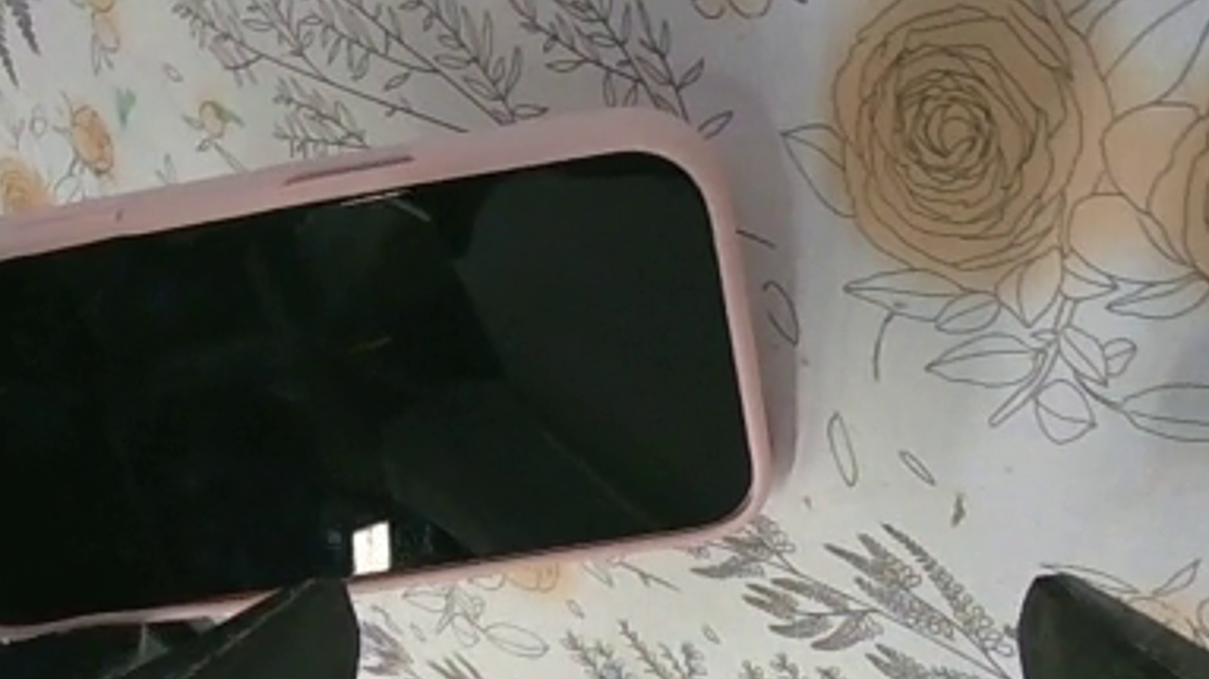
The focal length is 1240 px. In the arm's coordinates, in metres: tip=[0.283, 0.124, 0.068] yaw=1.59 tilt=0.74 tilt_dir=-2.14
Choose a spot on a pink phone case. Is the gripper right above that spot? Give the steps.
Pink phone case: at (560, 137)
Where the gripper would land: (919, 425)
Offset right in the picture ≈ -0.043 m
Offset up in the picture ≈ 0.045 m
Picture right, in the arm's axes = (cos(yaw), sin(yaw)) = (cos(1.59), sin(1.59)) = (-0.019, 1.000)
Picture up, in the arm's axes = (-sin(yaw), cos(yaw)) = (-1.000, -0.019)
Move = offset right × picture right + offset up × picture up = -0.043 × (-0.019, 1.000) + 0.045 × (-1.000, -0.019) = (-0.044, -0.044) m
Target = tip + move = (0.283, 0.124) + (-0.044, -0.044) = (0.239, 0.080) m
Length of the move = √((-0.044)² + (-0.044)²) = 0.062 m
Lined up (within 0.02 m)? 0.062 ≥ 0.02, so no
